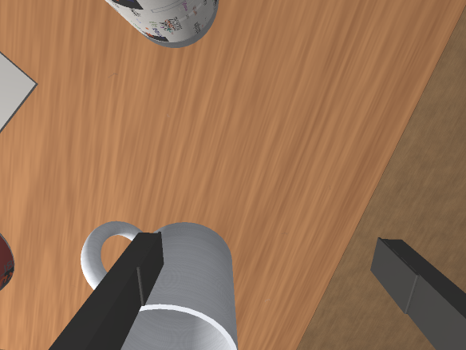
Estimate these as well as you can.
alignment move for the mug?
Answer: 4.4 cm left, 3.9 cm down.
How far are you from the spot at pixel column 179, row 41? Measure from the fingertips.
Answer: About 14.1 cm.
Relative to my fingertips, how far to the side is the spot at pixel column 327, row 10?
Answer: 4.9 cm right.
Looking at this frame, how far are the fingertips from the spot at pixel column 205, row 269?
Answer: About 7.1 cm.
Forward distance along the gripper's axis, fingertips to the mug?
Answer: About 2.0 cm.
Please estimate how far the spot at pixel column 327, row 10 lies ahead of the gripper tips along its pointing axis.
Answer: About 10.9 cm.
